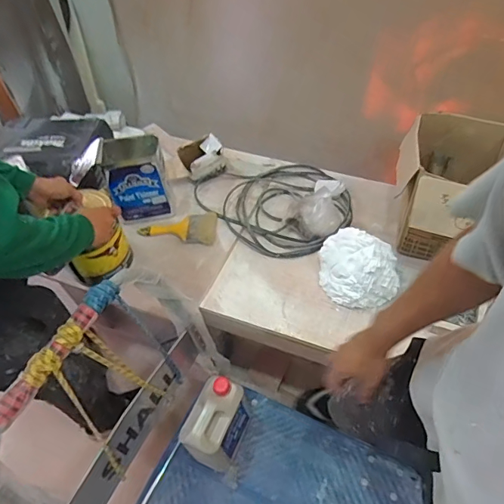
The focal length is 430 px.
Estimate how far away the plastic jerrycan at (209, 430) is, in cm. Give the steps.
Endpoints: (238, 384), (198, 462)
Real size ≈ 24.3 cm
Apparent size = √((238 - 198)² + (462 - 384)²) = 88 px
Distance = focal length × real size / apparent size = 430 × 24.3 / 88 = 118.7 cm
